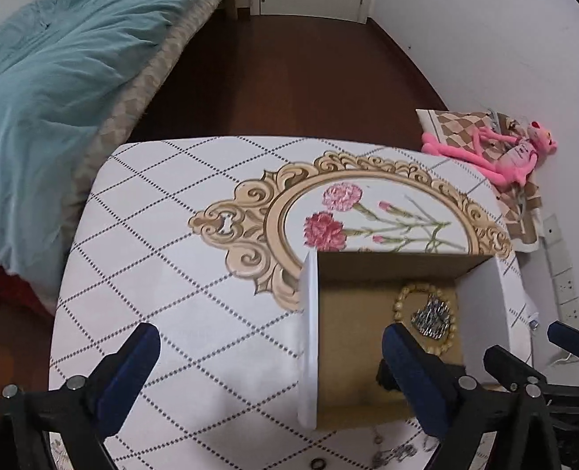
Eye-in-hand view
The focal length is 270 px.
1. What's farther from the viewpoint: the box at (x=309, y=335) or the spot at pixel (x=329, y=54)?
The spot at pixel (x=329, y=54).
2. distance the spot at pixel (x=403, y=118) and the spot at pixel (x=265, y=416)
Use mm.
1263 mm or so.
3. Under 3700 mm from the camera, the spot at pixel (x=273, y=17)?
yes
